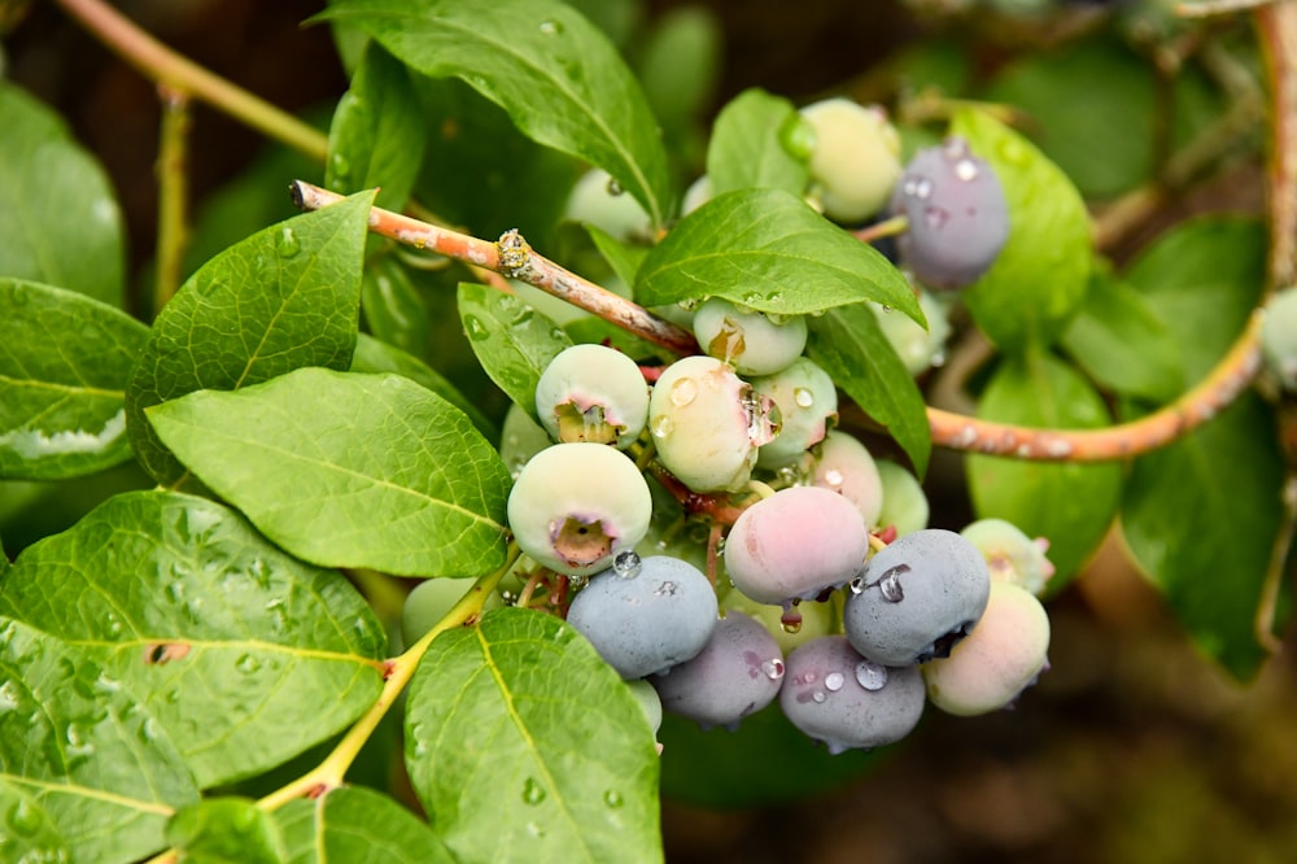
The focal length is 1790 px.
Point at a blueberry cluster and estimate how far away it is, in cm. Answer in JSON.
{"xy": [760, 544], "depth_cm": 16.6}
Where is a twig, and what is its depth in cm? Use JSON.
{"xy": [512, 266], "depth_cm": 17.4}
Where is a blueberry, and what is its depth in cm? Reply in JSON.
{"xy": [848, 696], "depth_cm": 17.6}
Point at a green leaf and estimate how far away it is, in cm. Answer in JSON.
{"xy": [349, 470], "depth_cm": 16.7}
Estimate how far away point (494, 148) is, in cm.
22.6
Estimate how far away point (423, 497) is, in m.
0.17
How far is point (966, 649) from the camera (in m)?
0.18
